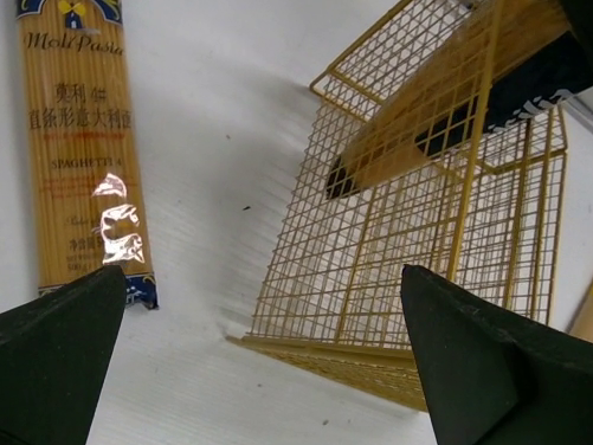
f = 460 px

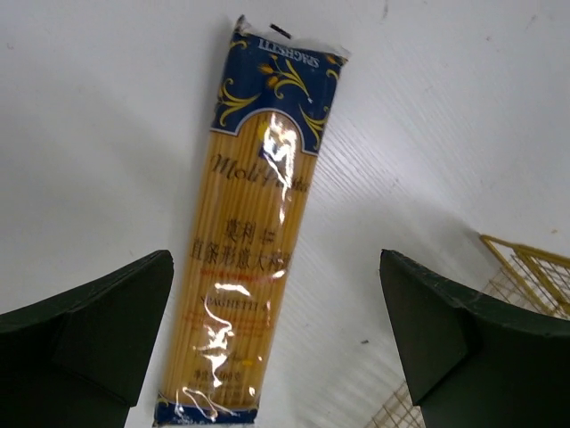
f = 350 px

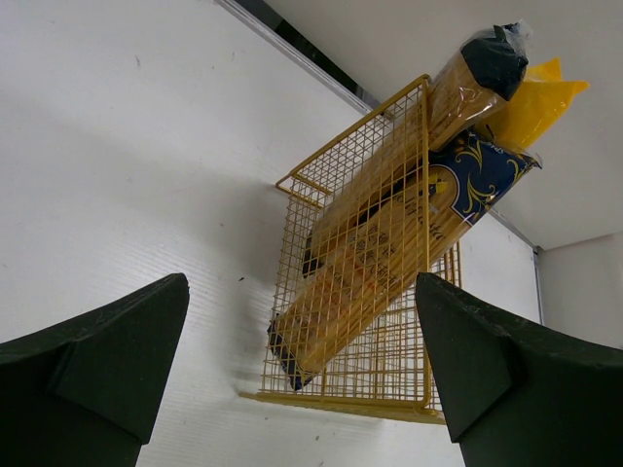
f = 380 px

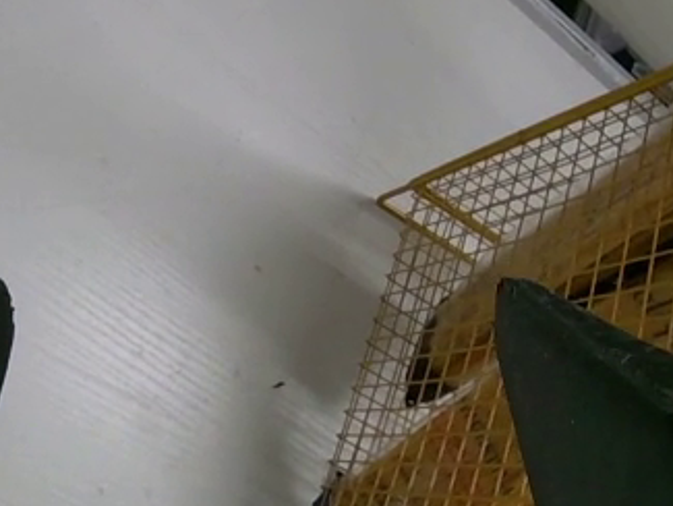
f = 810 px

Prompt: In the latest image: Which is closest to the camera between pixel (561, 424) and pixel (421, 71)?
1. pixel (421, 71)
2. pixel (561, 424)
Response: 2.

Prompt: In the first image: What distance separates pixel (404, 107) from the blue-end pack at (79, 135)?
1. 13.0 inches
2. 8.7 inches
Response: 2.

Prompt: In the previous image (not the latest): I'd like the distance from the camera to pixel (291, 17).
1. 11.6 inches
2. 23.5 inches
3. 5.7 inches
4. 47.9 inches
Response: 2.

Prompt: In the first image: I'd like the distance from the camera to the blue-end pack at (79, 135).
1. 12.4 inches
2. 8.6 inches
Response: 1.

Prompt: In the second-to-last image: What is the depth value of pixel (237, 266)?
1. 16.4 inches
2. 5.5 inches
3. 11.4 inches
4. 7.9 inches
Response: 1.

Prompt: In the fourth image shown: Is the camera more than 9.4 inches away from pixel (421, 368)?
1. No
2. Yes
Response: 2.

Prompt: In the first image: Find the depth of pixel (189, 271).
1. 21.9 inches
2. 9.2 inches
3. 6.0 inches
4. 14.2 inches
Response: 4.

